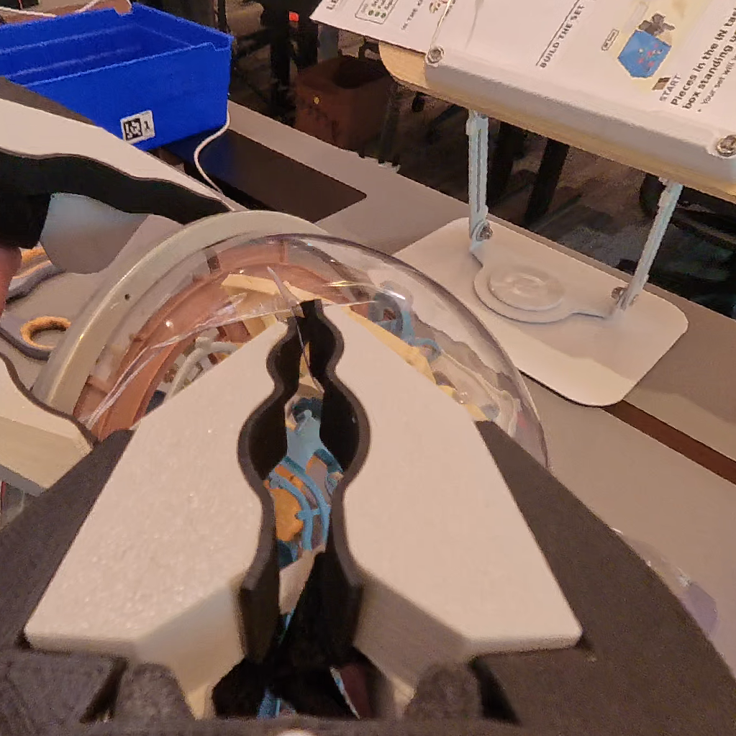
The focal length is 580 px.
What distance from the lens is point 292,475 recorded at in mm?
143

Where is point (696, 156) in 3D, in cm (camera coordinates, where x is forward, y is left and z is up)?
(33.2, -17.1, 11.4)

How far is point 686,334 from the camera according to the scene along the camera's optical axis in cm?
49.9

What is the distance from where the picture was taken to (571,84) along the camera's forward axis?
1.242 ft

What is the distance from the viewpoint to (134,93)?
604 millimetres

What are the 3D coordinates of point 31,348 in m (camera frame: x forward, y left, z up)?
(0.395, 0.247, 0.015)

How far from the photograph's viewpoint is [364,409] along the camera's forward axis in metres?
0.099

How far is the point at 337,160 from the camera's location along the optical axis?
2.244 feet

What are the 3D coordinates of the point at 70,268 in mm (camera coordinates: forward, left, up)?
(217, 119, 40)

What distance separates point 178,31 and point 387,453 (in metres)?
0.813

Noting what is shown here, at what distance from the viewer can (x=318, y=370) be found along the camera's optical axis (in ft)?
0.414

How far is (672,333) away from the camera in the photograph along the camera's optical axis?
49.1 centimetres

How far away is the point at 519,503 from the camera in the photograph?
83 millimetres
